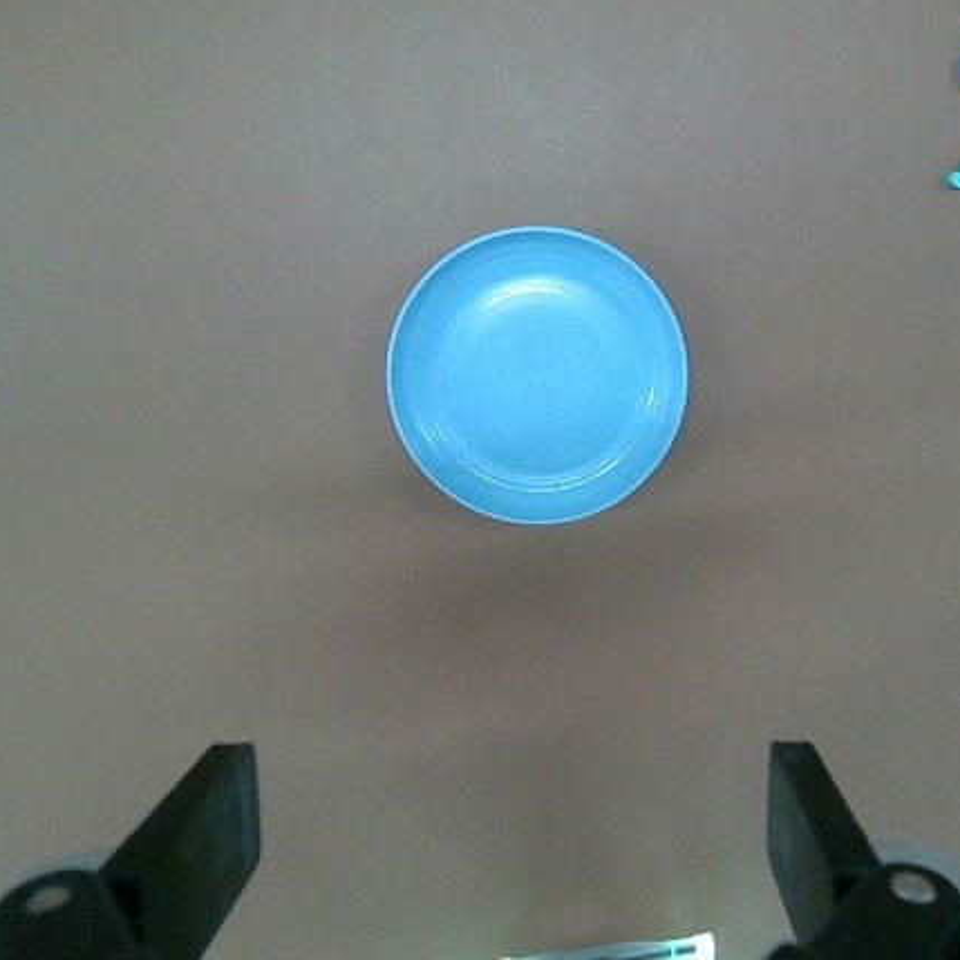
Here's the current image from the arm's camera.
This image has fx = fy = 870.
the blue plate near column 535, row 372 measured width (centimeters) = 19.6
